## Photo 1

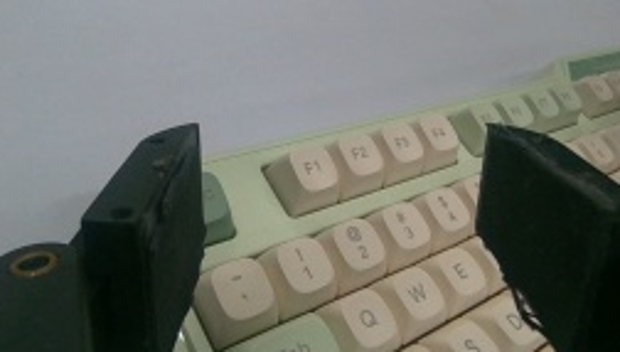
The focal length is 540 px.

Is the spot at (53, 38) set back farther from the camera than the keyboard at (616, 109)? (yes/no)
No

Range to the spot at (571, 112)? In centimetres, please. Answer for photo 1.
23.7

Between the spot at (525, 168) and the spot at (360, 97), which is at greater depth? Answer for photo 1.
spot at (360, 97)

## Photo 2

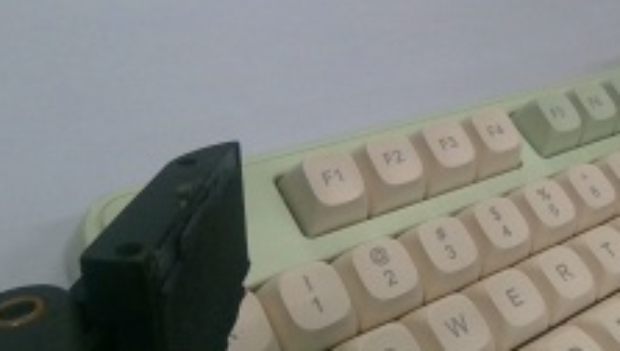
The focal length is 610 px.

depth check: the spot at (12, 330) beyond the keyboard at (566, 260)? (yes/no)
No

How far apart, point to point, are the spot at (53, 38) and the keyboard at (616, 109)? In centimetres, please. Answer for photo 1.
26.3

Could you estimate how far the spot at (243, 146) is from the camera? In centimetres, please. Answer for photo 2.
20.9

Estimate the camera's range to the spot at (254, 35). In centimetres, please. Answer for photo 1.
26.8

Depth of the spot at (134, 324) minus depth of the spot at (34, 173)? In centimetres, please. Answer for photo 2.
-11.5

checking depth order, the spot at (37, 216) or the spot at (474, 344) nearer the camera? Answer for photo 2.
spot at (474, 344)

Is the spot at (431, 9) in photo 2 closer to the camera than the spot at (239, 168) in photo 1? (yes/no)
No

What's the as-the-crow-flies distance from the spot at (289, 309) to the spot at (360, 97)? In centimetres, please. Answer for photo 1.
14.7

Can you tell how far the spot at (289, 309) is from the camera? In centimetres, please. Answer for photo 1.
13.5

